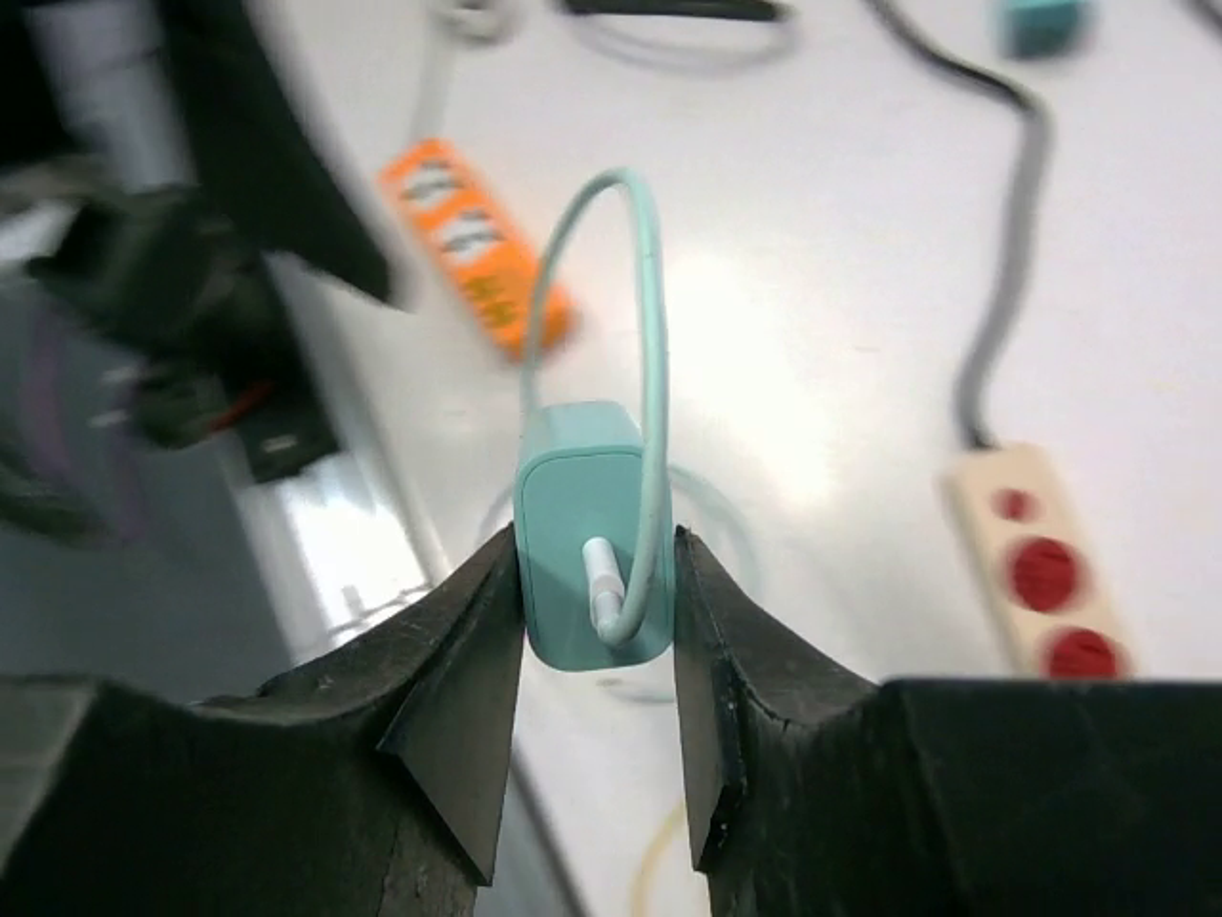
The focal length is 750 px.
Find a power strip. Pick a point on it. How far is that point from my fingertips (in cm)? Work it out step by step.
Where the fingertips would meet: at (599, 548), depth ≈ 14.9 cm
Power strip: at (1024, 539), depth ≈ 36.4 cm
Ahead = object depth - fingertip depth = 36.4 - 14.9 = 21.5 cm
Right of the fingertips ≈ 20.0 cm
Down from the fingertips ≈ 2.3 cm
Straight-line distance = √(ahead² + right² + down²) = √(21.5² + 20.0² + 2.3²) = 29.5 cm
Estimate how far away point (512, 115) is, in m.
0.52
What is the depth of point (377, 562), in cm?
46.0
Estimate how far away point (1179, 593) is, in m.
0.37
